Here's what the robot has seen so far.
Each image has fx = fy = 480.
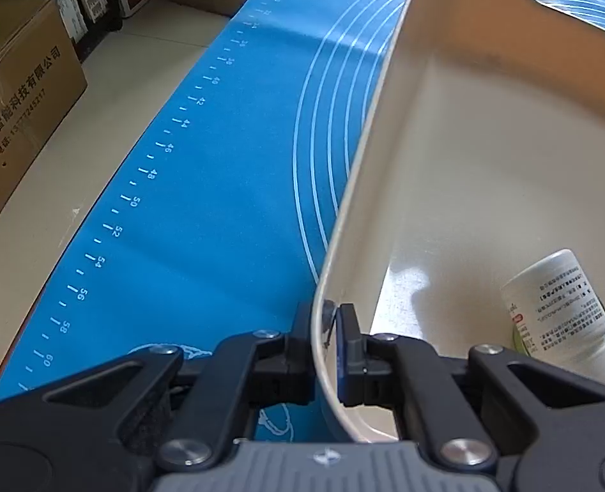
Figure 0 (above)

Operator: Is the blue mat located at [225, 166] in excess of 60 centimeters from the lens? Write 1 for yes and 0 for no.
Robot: 0
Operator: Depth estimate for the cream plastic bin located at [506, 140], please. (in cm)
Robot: 28.0 centimeters from the camera.
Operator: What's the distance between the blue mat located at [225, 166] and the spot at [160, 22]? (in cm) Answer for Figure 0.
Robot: Close to 91.1 centimeters.
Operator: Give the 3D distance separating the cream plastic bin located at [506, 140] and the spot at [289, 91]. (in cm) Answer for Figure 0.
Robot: That's roughly 14.4 centimeters.
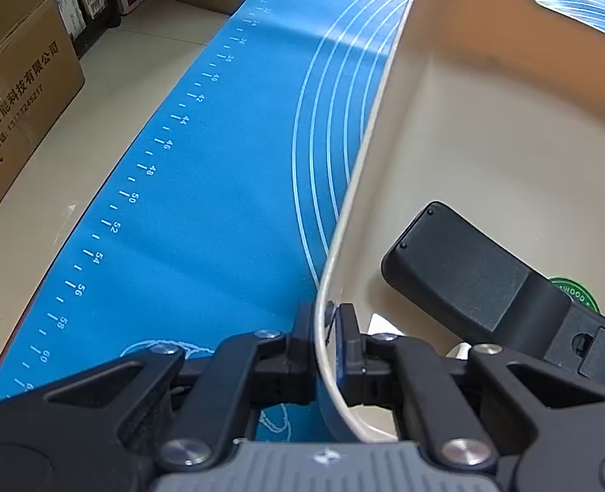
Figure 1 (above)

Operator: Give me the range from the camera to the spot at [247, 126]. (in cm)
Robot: Around 28.1 centimeters.
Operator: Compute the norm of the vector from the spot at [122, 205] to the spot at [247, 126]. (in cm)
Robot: roughly 8.9 centimeters
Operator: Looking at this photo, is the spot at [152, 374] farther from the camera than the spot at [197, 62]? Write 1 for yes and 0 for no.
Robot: 0
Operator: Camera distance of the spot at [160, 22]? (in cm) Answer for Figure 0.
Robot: Around 99.3 centimeters.
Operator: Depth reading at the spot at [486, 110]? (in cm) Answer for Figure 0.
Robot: 29.0 centimeters or so.
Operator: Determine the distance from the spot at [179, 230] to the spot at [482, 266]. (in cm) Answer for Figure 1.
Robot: They're about 15.5 centimeters apart.
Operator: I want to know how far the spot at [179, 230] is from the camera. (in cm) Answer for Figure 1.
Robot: Approximately 24.9 centimeters.
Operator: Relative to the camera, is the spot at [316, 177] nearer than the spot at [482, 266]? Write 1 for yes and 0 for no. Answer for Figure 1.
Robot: 0
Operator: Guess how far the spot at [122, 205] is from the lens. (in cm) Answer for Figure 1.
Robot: 25.4 centimeters, roughly.
